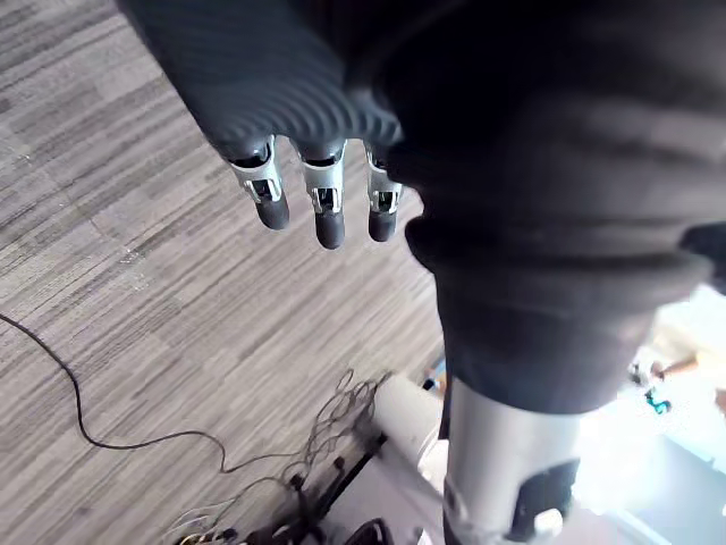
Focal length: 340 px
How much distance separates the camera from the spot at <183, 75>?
72 millimetres from the camera.
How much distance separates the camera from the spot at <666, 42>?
45 millimetres from the camera.
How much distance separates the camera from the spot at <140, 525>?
1050 millimetres from the camera.
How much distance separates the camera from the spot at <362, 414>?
1968 millimetres from the camera.
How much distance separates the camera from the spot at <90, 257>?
597 millimetres from the camera.
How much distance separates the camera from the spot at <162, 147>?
594 millimetres from the camera.
